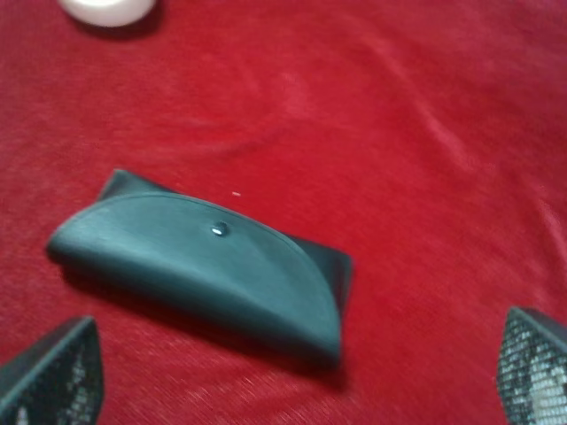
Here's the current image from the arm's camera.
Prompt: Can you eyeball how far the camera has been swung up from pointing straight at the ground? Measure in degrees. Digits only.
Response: 21

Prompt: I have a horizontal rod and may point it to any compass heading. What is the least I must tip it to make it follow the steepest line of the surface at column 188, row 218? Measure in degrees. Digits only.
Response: 12

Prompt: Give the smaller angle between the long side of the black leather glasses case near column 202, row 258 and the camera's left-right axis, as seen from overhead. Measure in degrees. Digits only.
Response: 20

